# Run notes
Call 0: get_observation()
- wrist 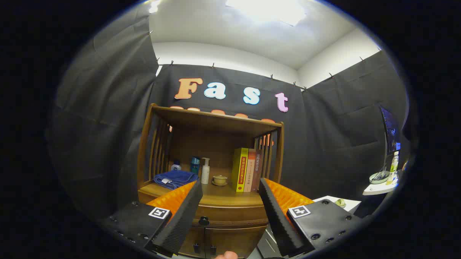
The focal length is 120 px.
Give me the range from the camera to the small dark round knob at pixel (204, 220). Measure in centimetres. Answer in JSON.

{"result_cm": 32}

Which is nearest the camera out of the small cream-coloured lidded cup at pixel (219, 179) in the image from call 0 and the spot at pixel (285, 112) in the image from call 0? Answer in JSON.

{"result": "small cream-coloured lidded cup at pixel (219, 179) in the image from call 0"}

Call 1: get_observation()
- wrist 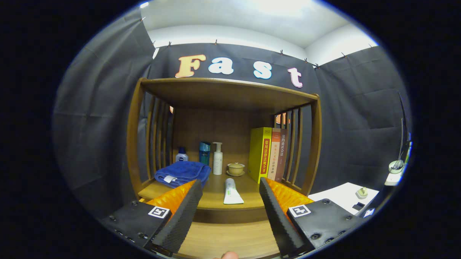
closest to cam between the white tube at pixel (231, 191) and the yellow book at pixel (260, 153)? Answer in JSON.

{"result": "white tube"}

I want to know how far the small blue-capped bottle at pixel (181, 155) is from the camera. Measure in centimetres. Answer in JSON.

{"result_cm": 56}

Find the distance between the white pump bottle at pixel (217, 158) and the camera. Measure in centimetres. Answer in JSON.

{"result_cm": 57}

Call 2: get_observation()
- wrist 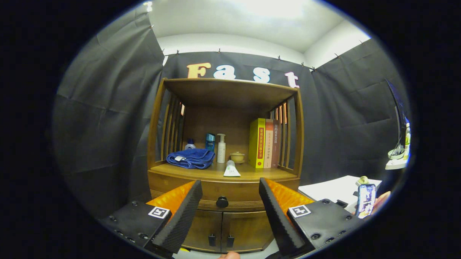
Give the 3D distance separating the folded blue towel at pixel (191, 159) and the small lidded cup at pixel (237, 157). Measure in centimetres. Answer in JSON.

{"result_cm": 27}

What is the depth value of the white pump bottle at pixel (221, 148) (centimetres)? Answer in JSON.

{"result_cm": 70}

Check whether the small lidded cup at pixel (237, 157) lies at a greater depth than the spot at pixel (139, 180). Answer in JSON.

{"result": false}

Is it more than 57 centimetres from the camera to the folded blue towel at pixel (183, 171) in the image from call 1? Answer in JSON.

{"result": false}

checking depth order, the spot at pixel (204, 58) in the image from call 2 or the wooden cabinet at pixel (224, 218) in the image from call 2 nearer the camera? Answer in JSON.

{"result": "wooden cabinet at pixel (224, 218) in the image from call 2"}

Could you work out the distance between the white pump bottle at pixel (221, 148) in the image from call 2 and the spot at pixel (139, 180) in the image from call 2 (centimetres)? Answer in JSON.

{"result_cm": 86}

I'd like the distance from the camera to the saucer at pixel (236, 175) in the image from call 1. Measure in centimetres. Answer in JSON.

{"result_cm": 54}

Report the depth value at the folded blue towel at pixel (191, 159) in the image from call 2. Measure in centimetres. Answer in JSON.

{"result_cm": 48}

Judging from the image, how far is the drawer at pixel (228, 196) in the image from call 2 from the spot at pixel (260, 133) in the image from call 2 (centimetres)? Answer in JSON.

{"result_cm": 37}

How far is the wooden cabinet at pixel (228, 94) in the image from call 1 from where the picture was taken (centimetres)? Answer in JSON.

{"result_cm": 39}

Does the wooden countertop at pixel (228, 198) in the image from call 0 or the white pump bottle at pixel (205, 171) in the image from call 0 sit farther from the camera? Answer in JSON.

{"result": "white pump bottle"}

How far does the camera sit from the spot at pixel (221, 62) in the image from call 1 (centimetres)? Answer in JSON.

{"result_cm": 98}

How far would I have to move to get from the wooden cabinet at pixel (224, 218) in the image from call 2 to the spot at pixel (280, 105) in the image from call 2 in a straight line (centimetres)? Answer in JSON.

{"result_cm": 66}

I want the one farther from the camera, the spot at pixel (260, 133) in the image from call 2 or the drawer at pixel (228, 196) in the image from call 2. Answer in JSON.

{"result": "spot at pixel (260, 133) in the image from call 2"}

